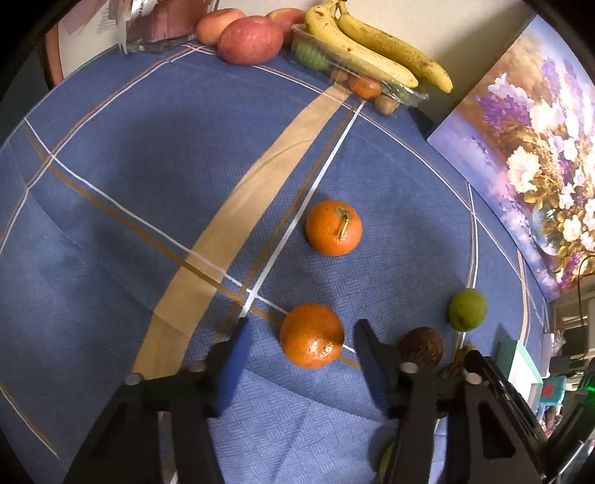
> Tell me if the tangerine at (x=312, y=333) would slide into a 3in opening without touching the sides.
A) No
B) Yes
B
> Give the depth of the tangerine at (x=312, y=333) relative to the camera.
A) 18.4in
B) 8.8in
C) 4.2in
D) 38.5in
C
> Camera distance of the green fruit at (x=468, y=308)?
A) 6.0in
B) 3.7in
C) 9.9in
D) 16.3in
A
